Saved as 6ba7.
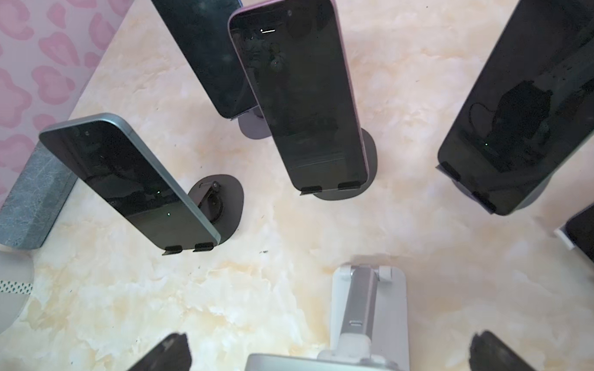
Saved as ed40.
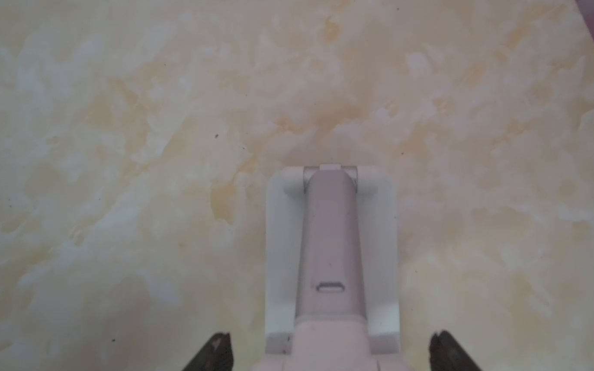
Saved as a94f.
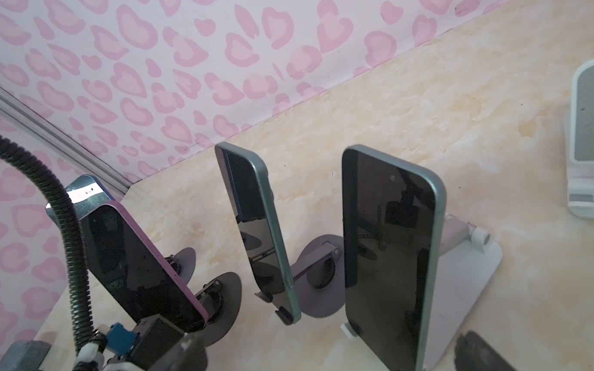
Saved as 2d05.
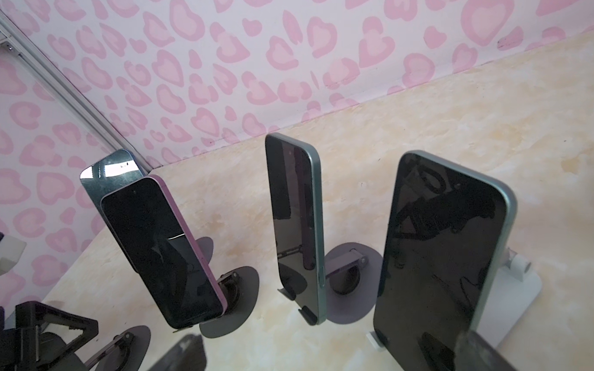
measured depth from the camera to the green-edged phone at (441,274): 16 cm
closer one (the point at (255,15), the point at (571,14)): the point at (571,14)
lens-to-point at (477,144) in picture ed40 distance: 16 cm
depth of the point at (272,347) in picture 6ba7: 27 cm
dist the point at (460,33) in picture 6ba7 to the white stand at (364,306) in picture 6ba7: 30 cm
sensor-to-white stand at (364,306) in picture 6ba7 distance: 21 cm
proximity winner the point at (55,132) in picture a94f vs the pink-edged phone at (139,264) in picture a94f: the pink-edged phone at (139,264) in picture a94f
